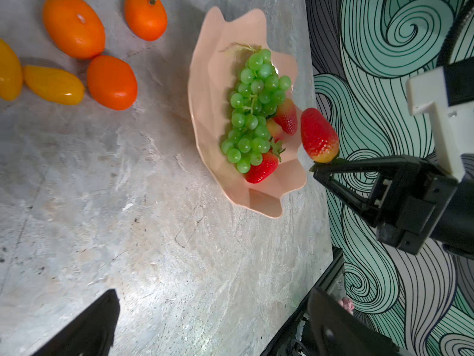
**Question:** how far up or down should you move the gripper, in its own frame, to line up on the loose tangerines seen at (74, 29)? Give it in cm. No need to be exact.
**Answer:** up: 12 centimetres

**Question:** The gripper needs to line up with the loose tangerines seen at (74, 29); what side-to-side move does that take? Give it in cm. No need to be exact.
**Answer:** left: 11 centimetres

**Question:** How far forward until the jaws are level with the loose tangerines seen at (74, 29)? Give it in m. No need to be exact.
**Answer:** 0.13 metres

